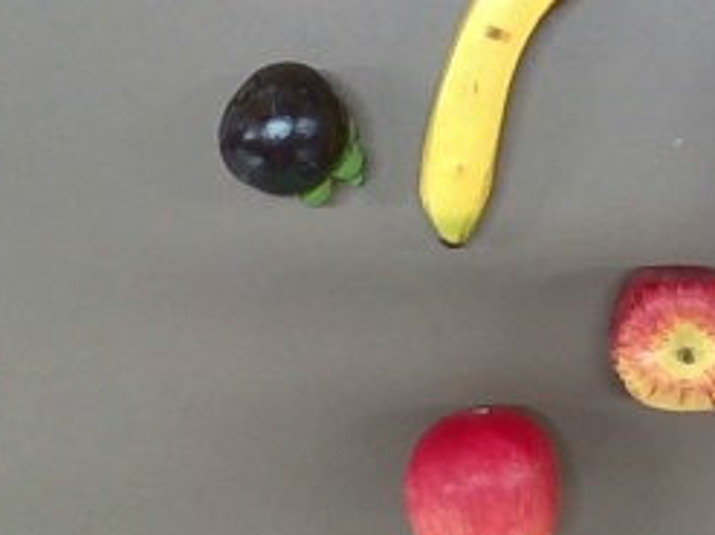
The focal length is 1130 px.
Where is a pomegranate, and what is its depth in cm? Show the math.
Location: (484, 490)
Opposite edges: (403, 491), (560, 491)
Span in pixels = 560 - 403 = 157 px
Physical span ~ 7.4 cm
Depth = focal length * physical span / span in pixels = 1130 * 7.4 / 157 = 53.3 cm
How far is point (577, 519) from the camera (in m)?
0.58
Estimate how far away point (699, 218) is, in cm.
54.9
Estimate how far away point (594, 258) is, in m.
0.56
